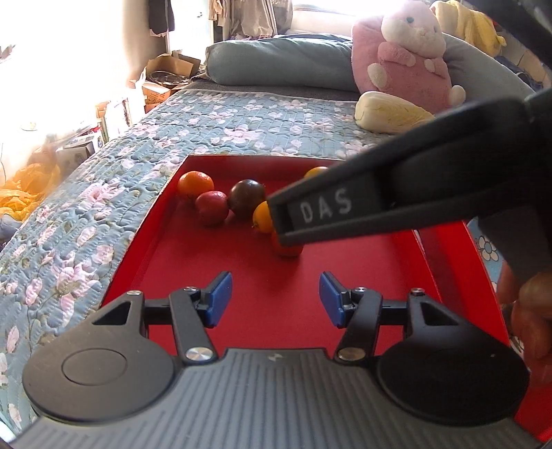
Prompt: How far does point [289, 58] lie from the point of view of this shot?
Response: 64.6 centimeters

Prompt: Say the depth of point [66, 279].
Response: 17.8 centimeters

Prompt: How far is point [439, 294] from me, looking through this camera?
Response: 15.7 centimeters

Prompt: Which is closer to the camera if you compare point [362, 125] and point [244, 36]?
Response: point [362, 125]

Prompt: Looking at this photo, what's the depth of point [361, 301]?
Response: 9.6 centimeters

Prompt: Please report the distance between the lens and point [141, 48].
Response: 153.0 centimeters

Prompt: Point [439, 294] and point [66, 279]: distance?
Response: 32.1 centimeters

